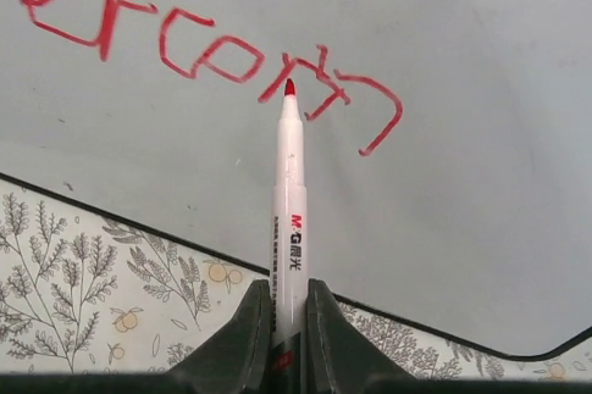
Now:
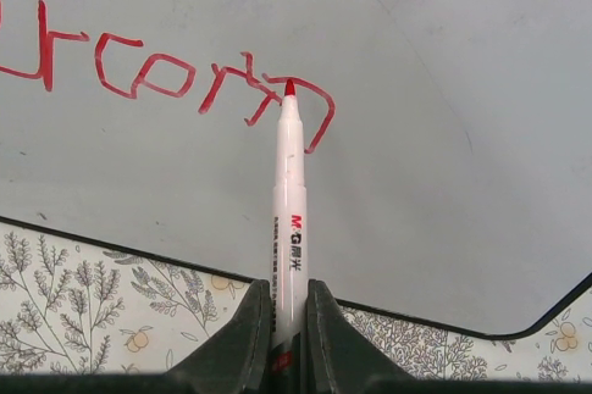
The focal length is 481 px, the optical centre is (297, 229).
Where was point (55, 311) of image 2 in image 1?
[46, 280]
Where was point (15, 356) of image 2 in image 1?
[1, 319]
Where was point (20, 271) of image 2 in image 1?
[15, 234]
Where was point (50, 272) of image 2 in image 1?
[46, 240]
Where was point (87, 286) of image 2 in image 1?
[82, 259]
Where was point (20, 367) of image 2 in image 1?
[4, 331]
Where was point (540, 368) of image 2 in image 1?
out of view
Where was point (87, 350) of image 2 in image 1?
[74, 323]
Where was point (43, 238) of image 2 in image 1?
[43, 204]
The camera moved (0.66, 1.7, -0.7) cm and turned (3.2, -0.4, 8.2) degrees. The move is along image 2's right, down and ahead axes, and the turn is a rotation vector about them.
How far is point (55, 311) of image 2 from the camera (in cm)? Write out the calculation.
In image 1: (46, 280)
Lens distortion: small
Without the rotation = (46, 280) rotated by (-3.2, 0.4, -8.2) degrees = (60, 342)
Parallax in y = 342 - 311 = 31 px
Pixels from centre = 342 - 229 = 113 px
Depth = (focal length · move down - pixels from centre · move ahead) / parallax = (481 · 1.7 - 113 · (-0.7)) / 31 = (817.7 - (-79.1)) / 31 = 896.8 / 31 = 28.9 cm
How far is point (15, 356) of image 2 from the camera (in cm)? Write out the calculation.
In image 1: (1, 319)
Lens distortion: small
Without the rotation = (1, 319) rotated by (-3.2, 0.4, -8.2) degrees = (19, 388)
Parallax in y = 388 - 356 = 32 px
Pixels from centre = 388 - 229 = 159 px
Depth = (focal length · move down - pixels from centre · move ahead) / parallax = (481 · 1.7 - 159 · (-0.7)) / 32 = (817.7 - (-111.3)) / 32 = 929 / 32 = 29.0 cm
